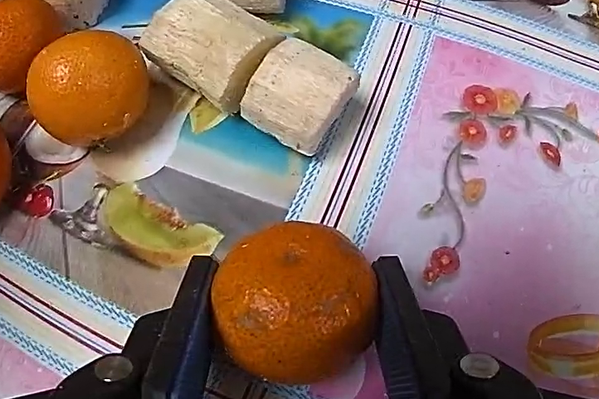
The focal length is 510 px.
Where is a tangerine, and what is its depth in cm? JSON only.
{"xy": [295, 300], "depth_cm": 9.7}
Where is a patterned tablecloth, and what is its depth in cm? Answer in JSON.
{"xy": [567, 150], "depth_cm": 14.8}
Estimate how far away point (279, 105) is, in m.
0.14
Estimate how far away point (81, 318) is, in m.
0.12
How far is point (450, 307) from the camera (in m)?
0.12
